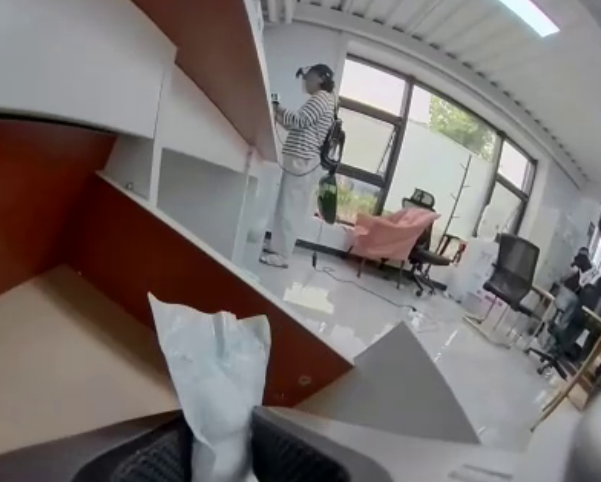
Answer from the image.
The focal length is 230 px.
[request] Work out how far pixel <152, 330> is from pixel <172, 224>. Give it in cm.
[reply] 10.2 centimetres
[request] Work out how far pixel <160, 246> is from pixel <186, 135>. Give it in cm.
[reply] 14.7 centimetres
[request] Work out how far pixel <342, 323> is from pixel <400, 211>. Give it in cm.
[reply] 200.7 centimetres
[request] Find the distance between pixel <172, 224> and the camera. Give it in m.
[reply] 0.156 metres
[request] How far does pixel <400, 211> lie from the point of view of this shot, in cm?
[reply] 300.3 centimetres
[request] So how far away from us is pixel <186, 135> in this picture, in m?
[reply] 0.235 metres
